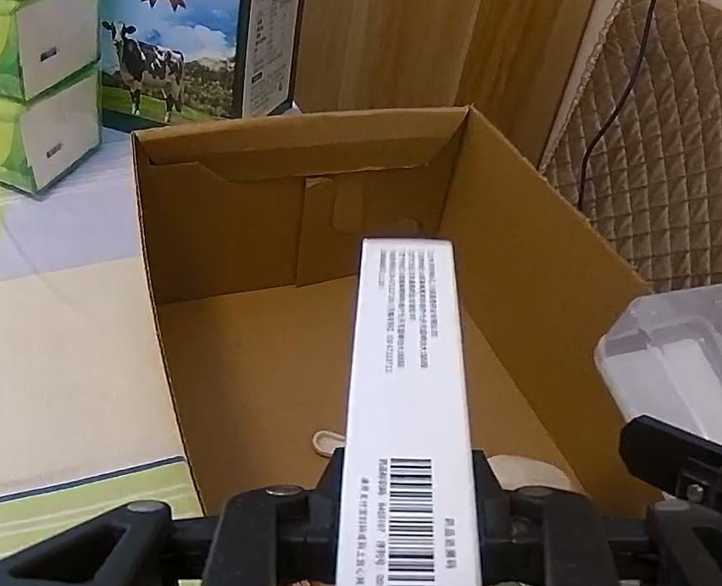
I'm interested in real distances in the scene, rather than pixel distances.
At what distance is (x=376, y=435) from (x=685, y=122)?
0.69 m

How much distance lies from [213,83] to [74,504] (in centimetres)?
35.0

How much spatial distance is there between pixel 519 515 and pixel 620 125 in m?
0.75

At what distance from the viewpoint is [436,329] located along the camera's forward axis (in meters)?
0.14

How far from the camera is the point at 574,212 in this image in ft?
1.03

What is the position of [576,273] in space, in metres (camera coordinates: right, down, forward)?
(0.114, -0.011, 0.323)

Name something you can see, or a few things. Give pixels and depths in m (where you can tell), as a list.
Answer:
- open cardboard box (222,212): 0.372 m
- clear container (705,373)
- quilted chair cover (713,144): 0.623 m
- long white medicine box (408,423): 0.121 m

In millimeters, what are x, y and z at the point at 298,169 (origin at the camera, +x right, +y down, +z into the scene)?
(-37, -73, 369)

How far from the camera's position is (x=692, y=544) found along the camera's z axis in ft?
0.25

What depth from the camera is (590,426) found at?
33.0 cm

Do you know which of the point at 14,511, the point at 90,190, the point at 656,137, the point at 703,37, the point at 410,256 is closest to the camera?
the point at 410,256

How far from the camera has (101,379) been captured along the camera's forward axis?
0.36 metres

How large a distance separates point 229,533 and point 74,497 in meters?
0.26

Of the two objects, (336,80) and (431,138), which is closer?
(431,138)

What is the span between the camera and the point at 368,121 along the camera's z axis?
364 millimetres

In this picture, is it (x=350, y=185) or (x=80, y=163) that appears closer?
(x=350, y=185)

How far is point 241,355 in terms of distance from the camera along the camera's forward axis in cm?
38.6

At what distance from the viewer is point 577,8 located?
80.7 centimetres
